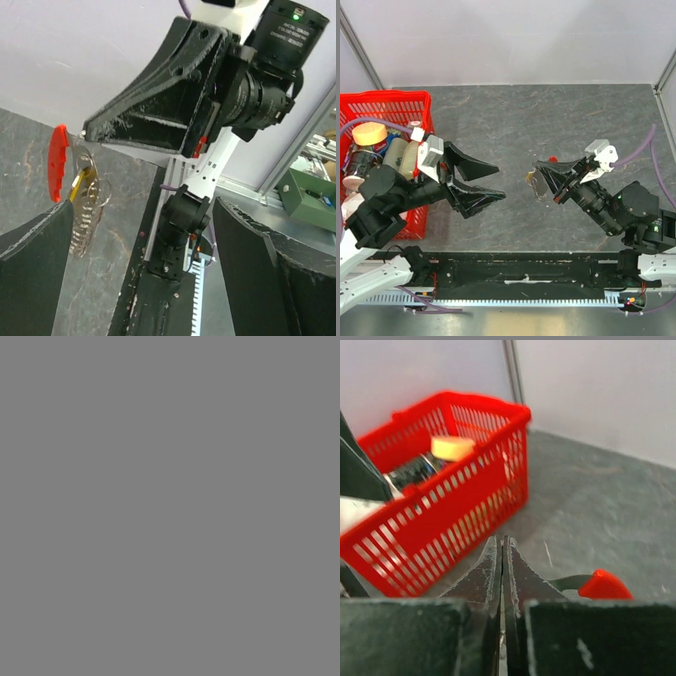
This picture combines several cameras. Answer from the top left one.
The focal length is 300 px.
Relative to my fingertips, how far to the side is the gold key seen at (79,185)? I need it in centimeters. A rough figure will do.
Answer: 5 cm to the left
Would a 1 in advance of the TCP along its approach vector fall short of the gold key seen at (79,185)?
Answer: Yes
